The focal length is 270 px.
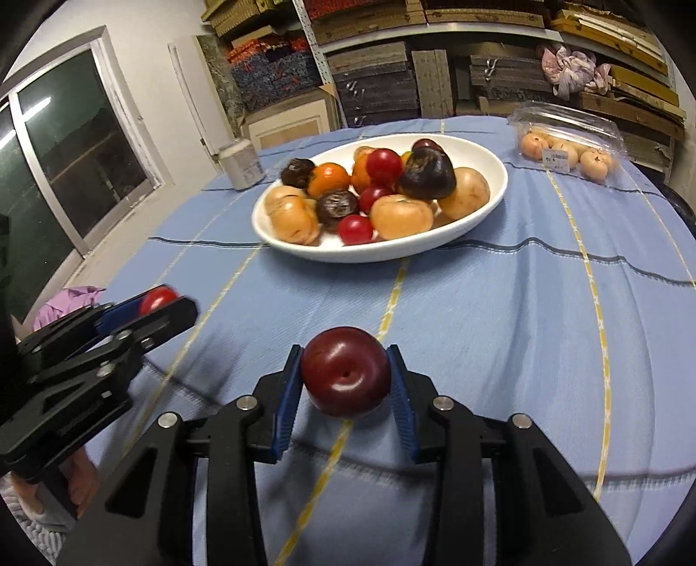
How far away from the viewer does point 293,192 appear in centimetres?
25.9

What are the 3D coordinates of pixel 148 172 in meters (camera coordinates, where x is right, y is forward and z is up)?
(-1.043, 1.051, 0.609)

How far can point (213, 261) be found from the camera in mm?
287

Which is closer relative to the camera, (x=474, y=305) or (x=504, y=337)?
(x=504, y=337)

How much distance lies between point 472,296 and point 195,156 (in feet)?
5.144

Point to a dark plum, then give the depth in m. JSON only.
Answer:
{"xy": [346, 372], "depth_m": 0.099}

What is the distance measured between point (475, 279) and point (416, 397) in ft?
0.379

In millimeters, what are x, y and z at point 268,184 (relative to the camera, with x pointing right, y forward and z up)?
(-130, 423, 175)

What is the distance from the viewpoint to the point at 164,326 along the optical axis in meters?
0.114

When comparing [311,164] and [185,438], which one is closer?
[185,438]

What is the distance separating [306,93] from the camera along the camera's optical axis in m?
1.104

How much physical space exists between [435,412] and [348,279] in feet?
0.458

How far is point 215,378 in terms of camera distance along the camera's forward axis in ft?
0.562

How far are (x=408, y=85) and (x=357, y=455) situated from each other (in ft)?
4.465

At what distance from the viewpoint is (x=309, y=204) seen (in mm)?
227

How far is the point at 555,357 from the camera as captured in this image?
114mm

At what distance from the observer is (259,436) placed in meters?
0.066
